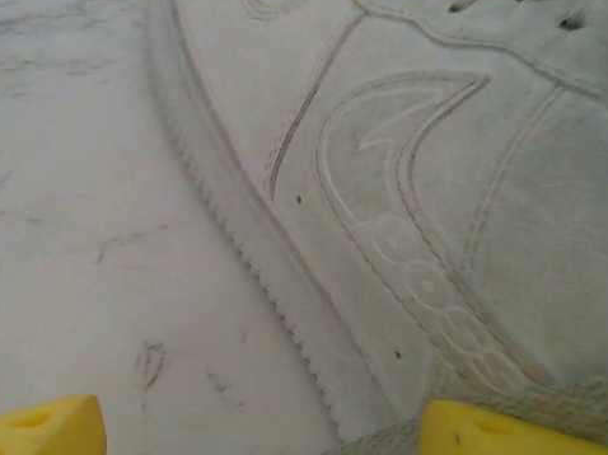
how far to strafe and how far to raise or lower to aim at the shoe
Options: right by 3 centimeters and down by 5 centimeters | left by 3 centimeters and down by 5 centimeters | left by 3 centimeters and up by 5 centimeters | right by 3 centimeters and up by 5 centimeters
right by 3 centimeters and up by 5 centimeters
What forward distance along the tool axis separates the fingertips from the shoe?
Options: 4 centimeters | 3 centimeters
3 centimeters
